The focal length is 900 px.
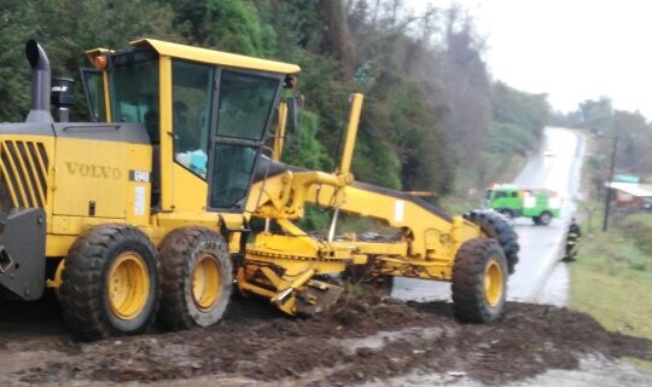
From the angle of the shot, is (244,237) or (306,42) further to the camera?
(306,42)

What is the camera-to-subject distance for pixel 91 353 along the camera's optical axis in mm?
7836

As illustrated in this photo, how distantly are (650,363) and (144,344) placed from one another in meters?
6.57

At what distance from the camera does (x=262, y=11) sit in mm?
32744

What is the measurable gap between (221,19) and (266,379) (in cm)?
2128

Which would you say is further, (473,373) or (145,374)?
(473,373)

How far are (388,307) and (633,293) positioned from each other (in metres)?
13.7

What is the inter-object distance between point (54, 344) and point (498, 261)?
260 inches

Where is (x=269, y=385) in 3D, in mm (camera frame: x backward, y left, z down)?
(-7718, 483, 1653)

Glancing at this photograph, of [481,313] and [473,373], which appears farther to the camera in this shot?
[481,313]

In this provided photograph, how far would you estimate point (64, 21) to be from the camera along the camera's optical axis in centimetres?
1902

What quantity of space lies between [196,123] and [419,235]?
4034mm

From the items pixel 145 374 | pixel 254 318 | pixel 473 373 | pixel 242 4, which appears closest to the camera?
pixel 145 374

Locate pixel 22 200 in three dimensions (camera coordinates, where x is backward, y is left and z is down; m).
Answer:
(-8.04, 2.77, 0.06)

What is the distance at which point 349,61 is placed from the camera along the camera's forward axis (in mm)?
39394

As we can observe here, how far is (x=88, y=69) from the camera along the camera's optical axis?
34.3 ft

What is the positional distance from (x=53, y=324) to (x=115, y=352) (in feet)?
4.91

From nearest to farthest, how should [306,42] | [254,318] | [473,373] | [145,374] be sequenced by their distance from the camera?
[145,374], [473,373], [254,318], [306,42]

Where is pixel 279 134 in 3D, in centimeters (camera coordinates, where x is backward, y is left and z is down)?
(-1099, 57, -71)

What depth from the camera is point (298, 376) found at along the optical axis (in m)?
8.10

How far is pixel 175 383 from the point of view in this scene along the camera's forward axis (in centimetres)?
738

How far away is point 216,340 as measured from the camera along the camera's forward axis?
8.94 m

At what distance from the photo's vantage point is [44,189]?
8.26m
